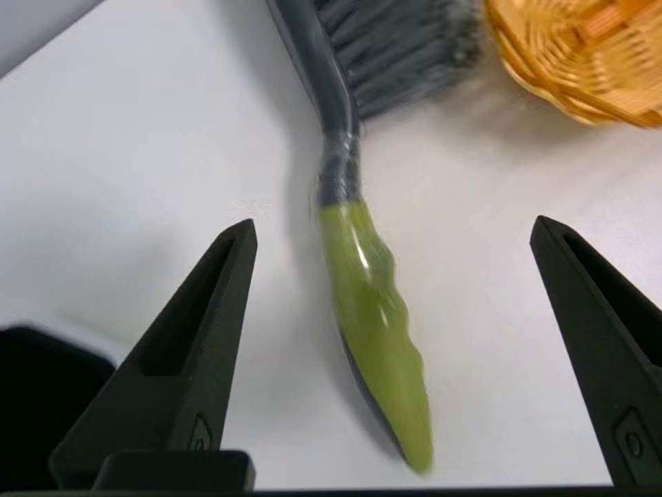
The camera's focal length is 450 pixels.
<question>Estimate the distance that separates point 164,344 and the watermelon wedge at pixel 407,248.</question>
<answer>I can't see the watermelon wedge here.</answer>
